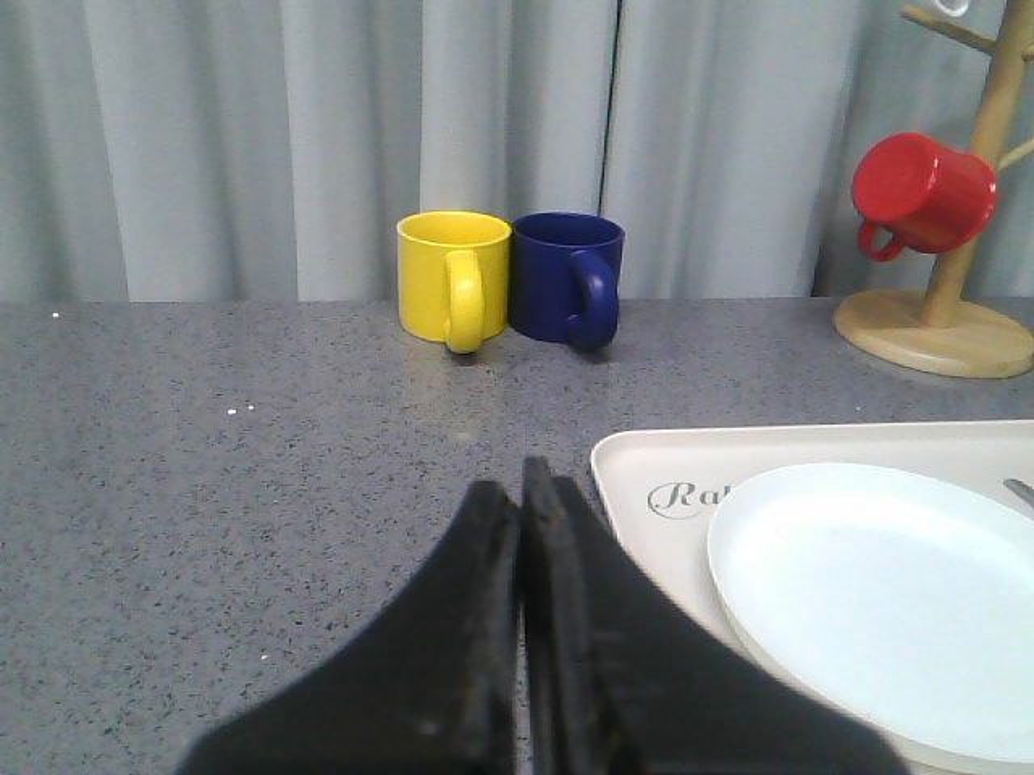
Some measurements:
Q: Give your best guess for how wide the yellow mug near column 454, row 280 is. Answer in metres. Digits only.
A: 0.082
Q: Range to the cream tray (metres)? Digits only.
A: 0.471
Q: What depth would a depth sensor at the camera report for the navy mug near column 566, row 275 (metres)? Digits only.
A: 0.587
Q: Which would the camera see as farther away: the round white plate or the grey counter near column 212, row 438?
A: grey counter
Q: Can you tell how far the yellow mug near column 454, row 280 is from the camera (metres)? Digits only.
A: 0.559
